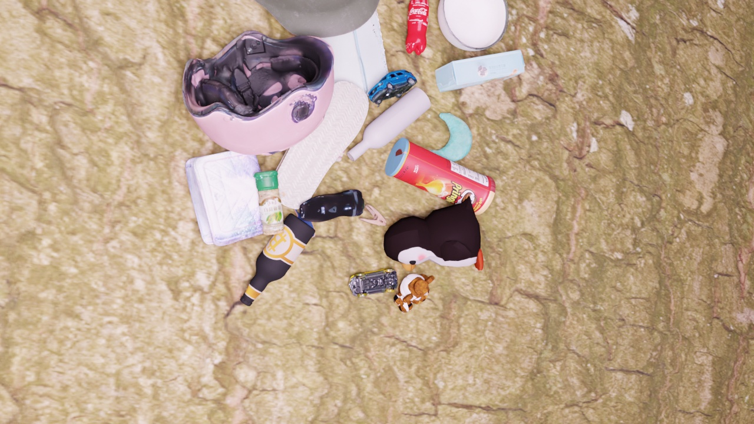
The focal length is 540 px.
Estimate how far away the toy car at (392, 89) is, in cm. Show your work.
Edges: (373, 102), (410, 72)
Real size ~ 9.3 cm
Apparent size = sqrt((410 - 373)**2 + (102 - 72)**2) = 48 px
Depth = focal length * real size / apparent size = 540 * 9.3 / 48 = 104.6 cm
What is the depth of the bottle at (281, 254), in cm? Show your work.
Edges: (304, 220), (243, 303)
Real size ~ 18.7 cm
Apparent size = sqrt((304 - 243)**2 + (303 - 220)**2) = 103 px
Depth = focal length * real size / apparent size = 540 * 18.7 / 103 = 98.0 cm
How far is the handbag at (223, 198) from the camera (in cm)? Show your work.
Edges: (223, 151), (223, 245)
Real size ~ 16.5 cm
Apparent size = 245 - 151 = 94 px
Depth = focal length * real size / apparent size = 540 * 16.5 / 94 = 94.8 cm
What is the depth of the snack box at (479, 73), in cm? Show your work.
Edges: (435, 79), (524, 61)
Real size ~ 18.8 cm
Apparent size = sqrt((524 - 435)**2 + (79 - 61)**2) = 91 px
Depth = focal length * real size / apparent size = 540 * 18.8 / 91 = 111.6 cm
